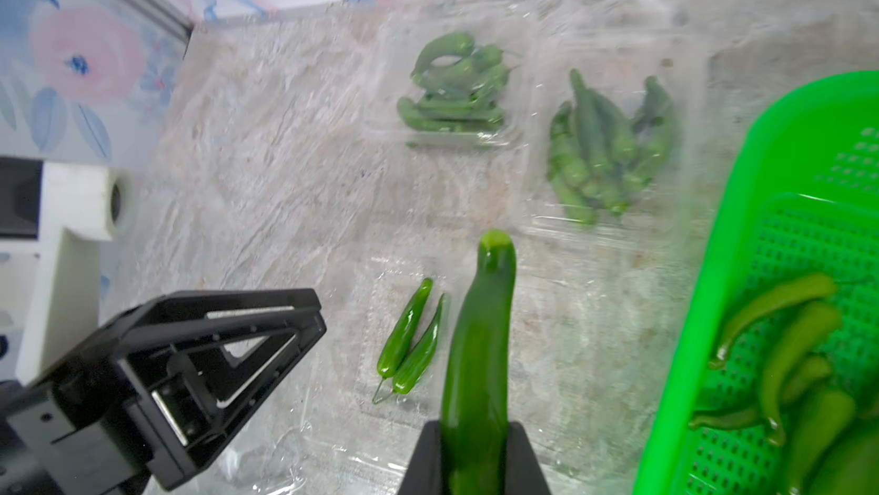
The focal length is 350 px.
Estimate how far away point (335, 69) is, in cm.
48.3
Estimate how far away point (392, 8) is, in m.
0.48
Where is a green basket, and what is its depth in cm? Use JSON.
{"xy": [868, 187], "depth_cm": 25.4}
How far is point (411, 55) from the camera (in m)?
0.45
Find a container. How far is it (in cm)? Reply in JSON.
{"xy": [615, 57], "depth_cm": 36.7}
